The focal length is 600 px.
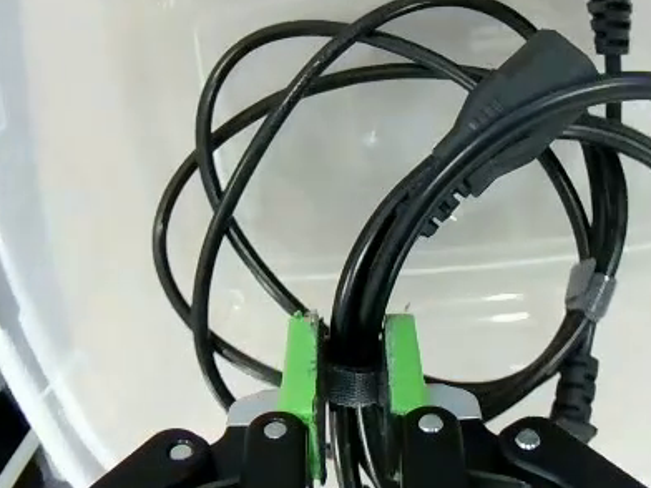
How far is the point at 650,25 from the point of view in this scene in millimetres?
192

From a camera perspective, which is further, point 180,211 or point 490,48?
point 180,211

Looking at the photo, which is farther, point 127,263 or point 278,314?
point 278,314

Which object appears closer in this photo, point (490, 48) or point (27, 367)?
point (27, 367)

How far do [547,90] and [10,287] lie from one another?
0.159m

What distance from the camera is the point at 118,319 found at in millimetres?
224

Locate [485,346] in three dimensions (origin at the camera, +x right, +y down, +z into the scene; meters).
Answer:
(0.071, 0.047, 0.262)

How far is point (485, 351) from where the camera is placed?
0.863 feet

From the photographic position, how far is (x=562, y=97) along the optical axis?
13.0 cm

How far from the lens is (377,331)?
0.149 meters

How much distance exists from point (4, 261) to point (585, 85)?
6.54 inches

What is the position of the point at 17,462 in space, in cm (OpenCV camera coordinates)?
(-93.3, 67.1, 158.0)

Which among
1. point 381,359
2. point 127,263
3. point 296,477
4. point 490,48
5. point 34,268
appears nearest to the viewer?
point 296,477

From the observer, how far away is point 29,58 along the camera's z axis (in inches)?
6.54

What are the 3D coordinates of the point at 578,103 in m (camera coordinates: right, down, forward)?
(0.060, -0.033, 0.130)

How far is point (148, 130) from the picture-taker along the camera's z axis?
233mm

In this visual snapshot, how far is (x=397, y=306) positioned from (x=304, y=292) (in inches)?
1.58

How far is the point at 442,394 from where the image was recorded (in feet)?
0.396

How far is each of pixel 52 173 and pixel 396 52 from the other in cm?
12.2

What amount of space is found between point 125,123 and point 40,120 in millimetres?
51

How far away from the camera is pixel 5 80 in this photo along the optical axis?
157mm

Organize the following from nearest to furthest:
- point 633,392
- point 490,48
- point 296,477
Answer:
point 296,477 < point 490,48 < point 633,392

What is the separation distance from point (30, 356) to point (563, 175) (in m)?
0.178
